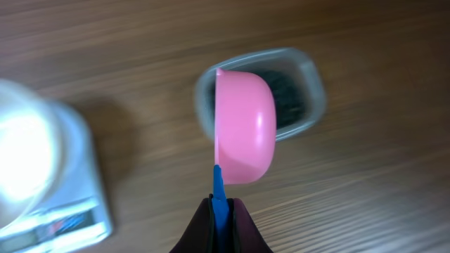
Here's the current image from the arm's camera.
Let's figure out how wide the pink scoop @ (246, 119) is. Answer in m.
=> Probably around 0.034 metres.
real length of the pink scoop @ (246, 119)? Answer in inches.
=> 2.6 inches or so.
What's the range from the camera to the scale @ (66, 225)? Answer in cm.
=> Roughly 30.7 centimetres.
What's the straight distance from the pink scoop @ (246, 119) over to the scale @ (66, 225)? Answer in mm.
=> approx 323 millimetres
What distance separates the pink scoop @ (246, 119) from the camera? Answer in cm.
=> The pink scoop @ (246, 119) sits about 12.2 centimetres away.
